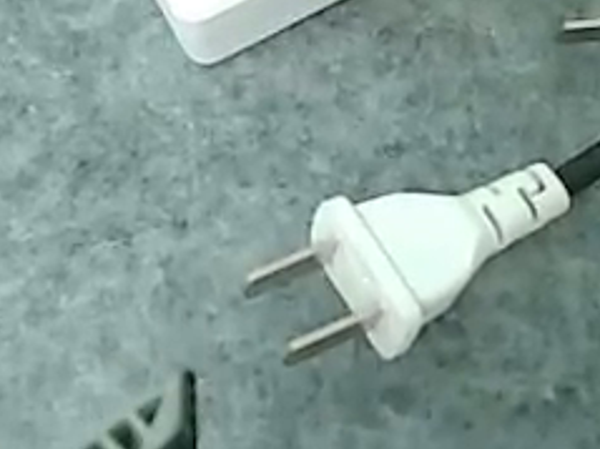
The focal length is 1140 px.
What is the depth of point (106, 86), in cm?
16.1
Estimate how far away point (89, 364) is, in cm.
15.0
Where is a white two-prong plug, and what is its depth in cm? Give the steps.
Location: (400, 257)
Endpoints: (367, 204), (453, 303)
Size in pixels = sqrt((453 - 367)^2 + (303 - 204)^2) = 131 px
Actual size: about 1.7 cm
Distance = focal length * actual size / size in pixels = 1140 * 1.7 / 131 = 14.8 cm
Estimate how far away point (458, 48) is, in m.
0.168
